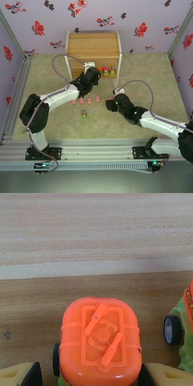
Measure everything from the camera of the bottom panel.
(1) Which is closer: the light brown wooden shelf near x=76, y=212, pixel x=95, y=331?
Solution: pixel x=95, y=331
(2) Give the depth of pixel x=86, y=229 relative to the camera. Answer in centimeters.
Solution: roughly 14.4 cm
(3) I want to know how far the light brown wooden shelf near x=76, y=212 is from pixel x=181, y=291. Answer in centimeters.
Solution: roughly 8.1 cm
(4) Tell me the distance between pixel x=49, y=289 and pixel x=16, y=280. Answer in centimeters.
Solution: roughly 1.9 cm
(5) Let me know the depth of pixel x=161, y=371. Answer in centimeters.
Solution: roughly 8.2 cm
